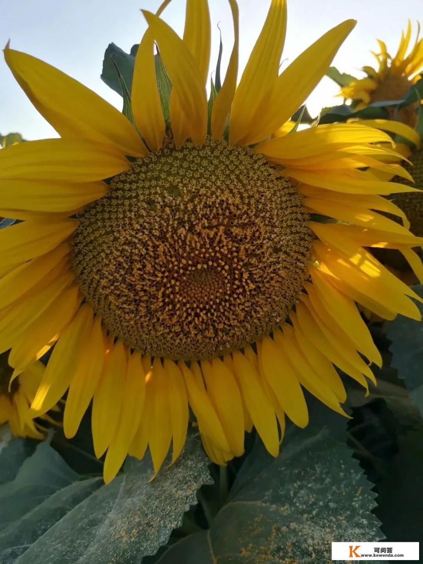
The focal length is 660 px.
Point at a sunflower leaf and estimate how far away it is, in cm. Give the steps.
Position in the image: (287, 507)
Edges: (156, 563), (362, 475)
Span in the image = √((362 − 156)² + (563 − 475)²) = 224 px
Real span ≈ 15.9 cm
Distance from the camera = focal length × real span ÷ span in the image = 660 × 15.9 ÷ 224 = 46.8 cm
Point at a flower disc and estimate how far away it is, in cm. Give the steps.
Position in the image: (194, 250)
Edges: (83, 289), (306, 211)
Span in the image = √((306 − 83)² + (289 − 211)²) = 236 px
Real span ≈ 15.4 cm
Distance from the camera = focal length × real span ÷ span in the image = 660 × 15.4 ÷ 236 = 43.1 cm
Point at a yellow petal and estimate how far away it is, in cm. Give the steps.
Position in the image: (72, 105)
Edges: (4, 52), (145, 154)
Span in the image = √((145 − 4)² + (154 − 52)²) = 174 px
Real span ≈ 9.5 cm
Distance from the camera = focal length × real span ÷ span in the image = 660 × 9.5 ÷ 174 = 36.0 cm
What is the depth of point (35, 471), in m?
0.515
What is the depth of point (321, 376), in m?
0.470
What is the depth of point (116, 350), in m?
0.479
